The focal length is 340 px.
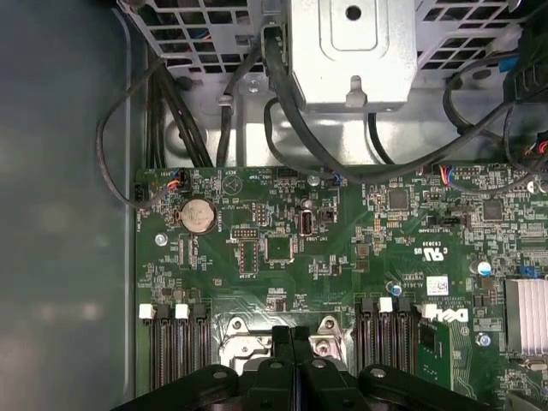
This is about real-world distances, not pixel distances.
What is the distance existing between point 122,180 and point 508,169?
0.234 m

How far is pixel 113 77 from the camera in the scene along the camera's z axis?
0.618ft

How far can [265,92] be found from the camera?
0.745ft

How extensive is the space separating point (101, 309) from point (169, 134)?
117mm

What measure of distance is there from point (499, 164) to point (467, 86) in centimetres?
5.9

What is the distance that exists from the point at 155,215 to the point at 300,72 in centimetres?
12.8

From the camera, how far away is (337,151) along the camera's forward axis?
22.4cm

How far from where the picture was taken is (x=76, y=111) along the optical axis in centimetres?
15.3

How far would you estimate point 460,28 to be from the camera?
173mm

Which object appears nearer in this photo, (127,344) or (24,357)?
(24,357)

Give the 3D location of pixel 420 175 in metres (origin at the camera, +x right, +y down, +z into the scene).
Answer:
(0.092, -0.021, 0.210)

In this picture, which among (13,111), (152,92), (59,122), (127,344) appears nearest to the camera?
(13,111)

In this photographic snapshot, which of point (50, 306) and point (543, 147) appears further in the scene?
point (543, 147)

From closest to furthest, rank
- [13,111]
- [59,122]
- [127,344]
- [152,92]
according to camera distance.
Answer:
[13,111], [59,122], [127,344], [152,92]

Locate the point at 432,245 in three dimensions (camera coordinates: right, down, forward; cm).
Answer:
(9.8, 2.2, 20.7)

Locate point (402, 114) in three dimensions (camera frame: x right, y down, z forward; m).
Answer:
(0.086, -0.063, 0.225)

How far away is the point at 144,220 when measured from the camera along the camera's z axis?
0.210m

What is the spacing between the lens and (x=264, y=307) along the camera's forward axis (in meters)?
0.206

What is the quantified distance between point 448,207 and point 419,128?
5.7 cm

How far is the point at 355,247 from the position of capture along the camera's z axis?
0.207 m

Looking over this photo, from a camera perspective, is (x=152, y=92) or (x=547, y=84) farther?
(x=152, y=92)

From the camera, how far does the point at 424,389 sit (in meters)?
0.099

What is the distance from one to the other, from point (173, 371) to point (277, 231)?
0.104 meters
